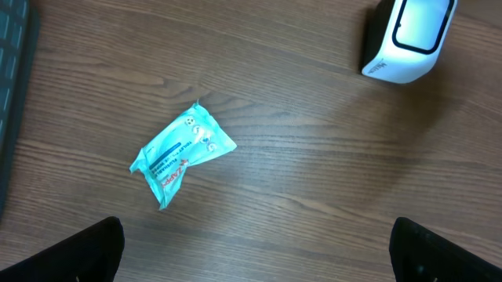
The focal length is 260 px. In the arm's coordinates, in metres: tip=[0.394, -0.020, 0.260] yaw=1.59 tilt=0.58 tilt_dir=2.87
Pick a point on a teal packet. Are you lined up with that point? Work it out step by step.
Teal packet: pixel (192, 141)
Going straight down, the gripper lands at: (215, 184)
Offset right in the image ≈ -0.033 m
Offset up in the image ≈ 0.058 m
Image right, in the arm's axes = (cos(yaw), sin(yaw)) = (cos(1.59), sin(1.59)) = (-0.019, 1.000)
Image up, in the arm's axes = (-sin(yaw), cos(yaw)) = (-1.000, -0.019)
Move = offset right × image right + offset up × image up = -0.033 × (-0.019, 1.000) + 0.058 × (-1.000, -0.019) = (-0.057, -0.034) m
New position = tip + move = (0.394, -0.020) + (-0.057, -0.034) = (0.337, -0.054) m
Length of the move = √((-0.057)² + (-0.034)²) = 0.066 m
Lined up (within 0.02 m)? 0.066 ≥ 0.02, so no
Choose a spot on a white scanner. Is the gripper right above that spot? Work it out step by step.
White scanner: pixel (409, 24)
Going straight down, the gripper lands at: (215, 184)
Offset right in the image ≈ 0.250 m
Offset up in the image ≈ 0.219 m
Image right, in the arm's axes = (cos(yaw), sin(yaw)) = (cos(1.59), sin(1.59)) = (-0.019, 1.000)
Image up, in the arm's axes = (-sin(yaw), cos(yaw)) = (-1.000, -0.019)
Move = offset right × image right + offset up × image up = 0.250 × (-0.019, 1.000) + 0.219 × (-1.000, -0.019) = (-0.224, 0.246) m
New position = tip + move = (0.394, -0.020) + (-0.224, 0.246) = (0.170, 0.226) m
Length of the move = √((-0.224)² + 0.246²) = 0.333 m
Lined up (within 0.02 m)? 0.333 ≥ 0.02, so no
